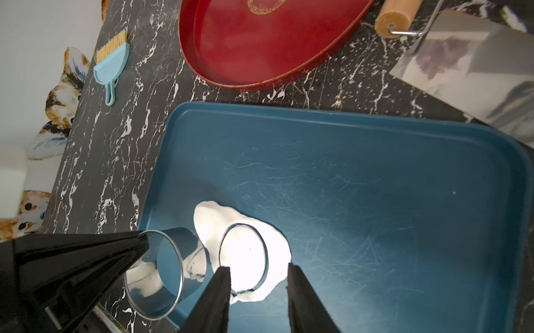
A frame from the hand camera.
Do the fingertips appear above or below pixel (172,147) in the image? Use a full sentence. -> In the image, the fingertips are below pixel (172,147).
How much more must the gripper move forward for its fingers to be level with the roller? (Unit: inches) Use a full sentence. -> The approach-axis offset between the TCP and the roller is 5.8 inches.
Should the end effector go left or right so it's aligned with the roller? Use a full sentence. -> The lateral correction needed for the roller is to the right.
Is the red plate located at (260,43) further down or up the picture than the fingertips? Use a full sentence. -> In the picture, the red plate located at (260,43) appears further up.
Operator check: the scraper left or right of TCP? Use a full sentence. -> Compared with the jaws, the scraper is off to the right.
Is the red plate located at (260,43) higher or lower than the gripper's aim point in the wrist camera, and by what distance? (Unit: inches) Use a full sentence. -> In the gripper's frame, the red plate sits relative to its pointing line, up or down, at 4.6 inches up.
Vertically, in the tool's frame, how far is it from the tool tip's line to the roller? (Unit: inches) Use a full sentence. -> In the gripper frame, the vertical correction needed to align with the roller is 5.0 inches up.
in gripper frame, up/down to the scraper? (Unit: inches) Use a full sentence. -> In the wrist camera image, the vertical offset of the scraper from the gripper's pointing line is 3.6 inches up.
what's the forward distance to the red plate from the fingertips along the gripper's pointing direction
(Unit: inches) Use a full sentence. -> The approach-axis offset between the TCP and the red plate is 9.6 inches.
